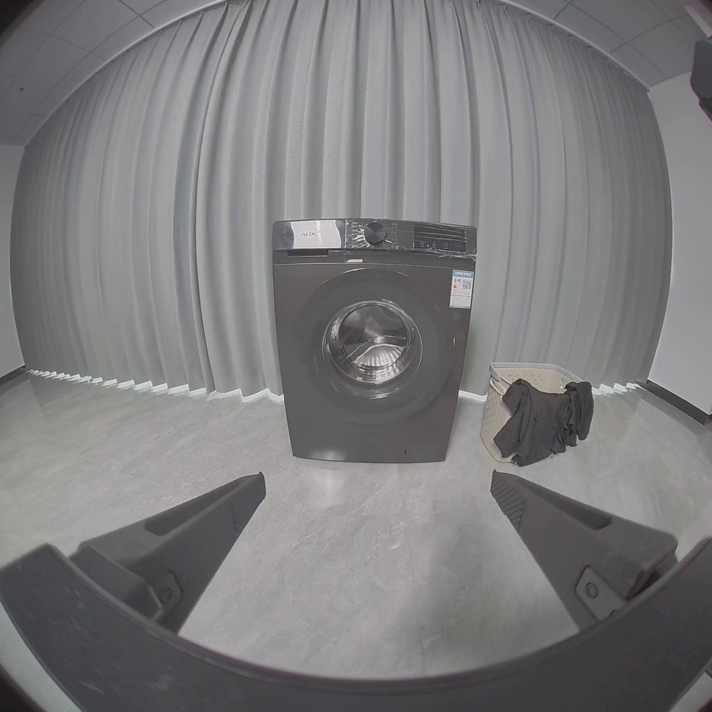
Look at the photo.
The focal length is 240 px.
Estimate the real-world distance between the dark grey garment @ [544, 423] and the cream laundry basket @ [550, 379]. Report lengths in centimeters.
35.1
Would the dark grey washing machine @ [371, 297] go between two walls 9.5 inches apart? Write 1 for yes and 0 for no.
0
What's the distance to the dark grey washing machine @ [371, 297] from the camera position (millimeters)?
689
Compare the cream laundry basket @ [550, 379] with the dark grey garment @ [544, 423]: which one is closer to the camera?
dark grey garment
